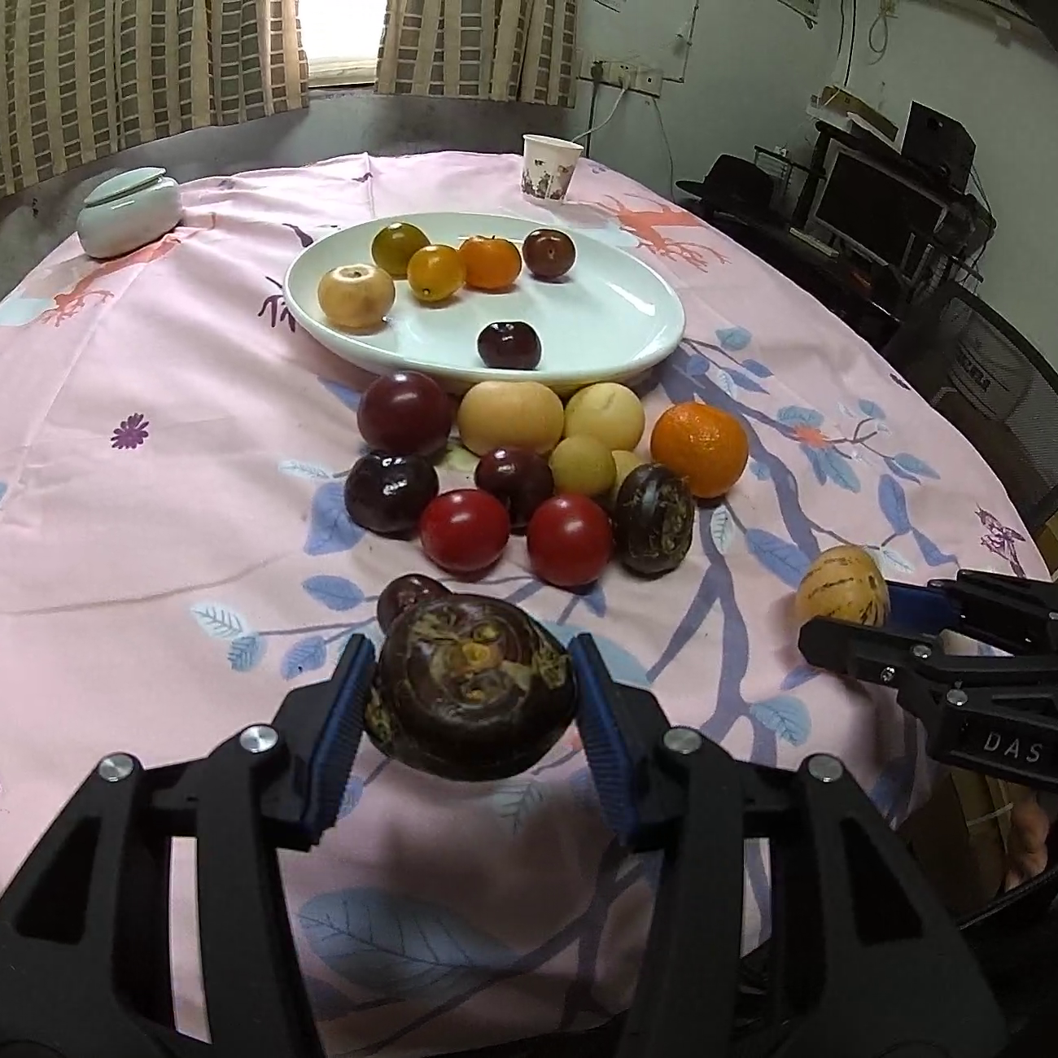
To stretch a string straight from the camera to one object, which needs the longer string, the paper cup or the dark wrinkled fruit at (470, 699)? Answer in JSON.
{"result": "the paper cup"}

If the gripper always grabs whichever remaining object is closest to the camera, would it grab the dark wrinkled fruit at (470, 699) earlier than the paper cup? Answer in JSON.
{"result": "yes"}

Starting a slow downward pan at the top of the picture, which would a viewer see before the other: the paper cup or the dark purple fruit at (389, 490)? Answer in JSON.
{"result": "the paper cup"}

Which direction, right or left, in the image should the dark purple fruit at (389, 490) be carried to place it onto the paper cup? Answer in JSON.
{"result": "right"}

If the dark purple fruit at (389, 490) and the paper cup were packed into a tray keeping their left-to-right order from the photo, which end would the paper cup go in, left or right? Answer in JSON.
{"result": "right"}

